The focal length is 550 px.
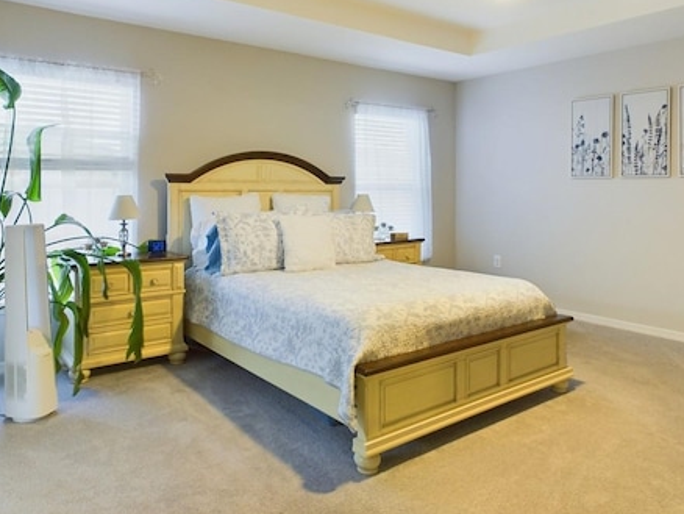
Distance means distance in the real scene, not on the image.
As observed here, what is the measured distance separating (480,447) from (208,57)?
3.43 m

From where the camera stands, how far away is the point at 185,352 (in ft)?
12.5

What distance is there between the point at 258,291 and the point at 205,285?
642 millimetres

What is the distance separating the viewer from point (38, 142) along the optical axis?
119 inches

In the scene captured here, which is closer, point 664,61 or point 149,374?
point 149,374

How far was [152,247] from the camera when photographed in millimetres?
3877

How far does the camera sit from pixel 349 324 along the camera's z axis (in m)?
2.50

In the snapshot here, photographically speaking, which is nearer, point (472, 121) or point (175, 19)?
point (175, 19)

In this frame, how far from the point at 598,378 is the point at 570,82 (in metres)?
2.85

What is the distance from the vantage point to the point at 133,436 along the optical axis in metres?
2.66

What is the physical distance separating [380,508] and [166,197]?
2856mm

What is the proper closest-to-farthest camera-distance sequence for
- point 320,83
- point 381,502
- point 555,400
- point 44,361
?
point 381,502 → point 44,361 → point 555,400 → point 320,83

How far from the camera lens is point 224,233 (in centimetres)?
361

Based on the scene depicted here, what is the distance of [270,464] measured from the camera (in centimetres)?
245

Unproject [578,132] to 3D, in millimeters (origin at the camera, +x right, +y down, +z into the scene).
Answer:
(2140, -1149, 5111)

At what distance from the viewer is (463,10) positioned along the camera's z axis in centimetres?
434

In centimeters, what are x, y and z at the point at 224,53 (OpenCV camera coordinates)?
(-98, -167, 434)

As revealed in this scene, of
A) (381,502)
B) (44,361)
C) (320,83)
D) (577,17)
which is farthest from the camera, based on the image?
(320,83)

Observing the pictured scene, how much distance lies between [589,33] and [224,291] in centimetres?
340

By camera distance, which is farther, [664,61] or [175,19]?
[664,61]

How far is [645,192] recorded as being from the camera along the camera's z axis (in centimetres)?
475

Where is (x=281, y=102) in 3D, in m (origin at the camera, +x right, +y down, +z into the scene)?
(-0.54, -1.37, 4.74)

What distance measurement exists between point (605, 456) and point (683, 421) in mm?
718
